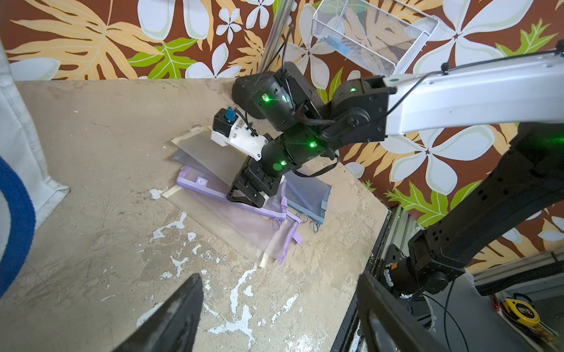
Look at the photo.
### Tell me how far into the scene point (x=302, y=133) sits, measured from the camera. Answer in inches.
10.9 inches

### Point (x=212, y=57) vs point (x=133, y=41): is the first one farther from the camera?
Yep

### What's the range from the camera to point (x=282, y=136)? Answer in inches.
12.1 inches

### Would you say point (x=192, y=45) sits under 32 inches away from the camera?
Yep

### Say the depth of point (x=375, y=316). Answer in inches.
3.1 inches

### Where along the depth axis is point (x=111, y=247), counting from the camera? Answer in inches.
11.0 inches

